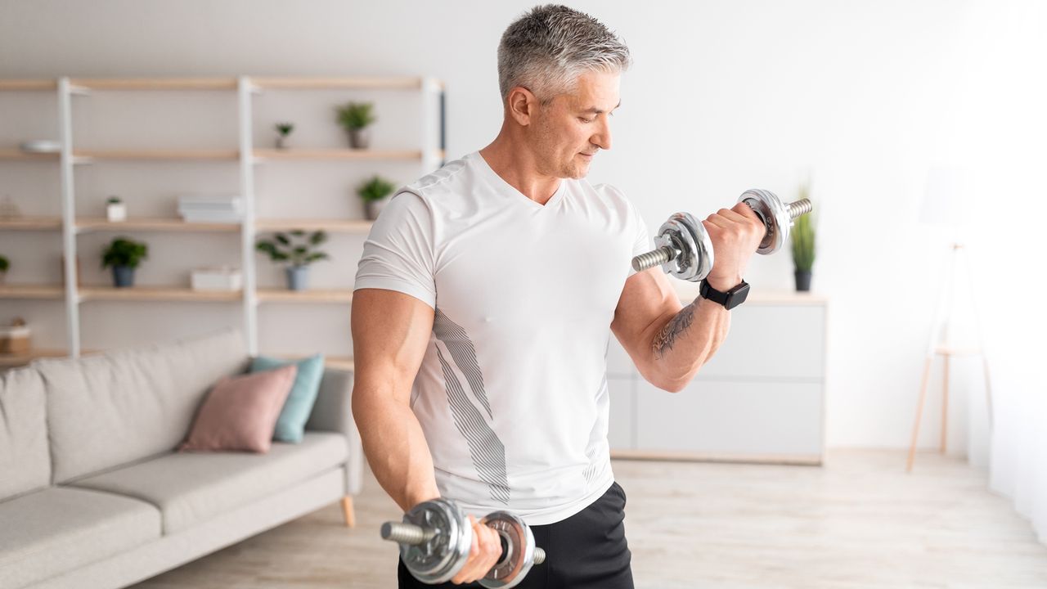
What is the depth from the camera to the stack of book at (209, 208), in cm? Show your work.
Opposite edges: (177, 208), (242, 209)
Actual size across the line of sight ≈ 34.5 cm
Apparent size = √((242 - 177)² + (209 - 208)²) = 65 px
Focal length ≈ 920 px
Distance from the camera = focal length · actual size / apparent size = 920 · 34.5 / 65 = 488.3 cm
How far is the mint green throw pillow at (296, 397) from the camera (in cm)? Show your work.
Opposite edges: (285, 359), (285, 443)
Actual size across the line of sight ≈ 33.0 cm
Apparent size = 443 - 359 = 84 px
Distance from the camera = focal length · actual size / apparent size = 920 · 33.0 / 84 = 361.4 cm
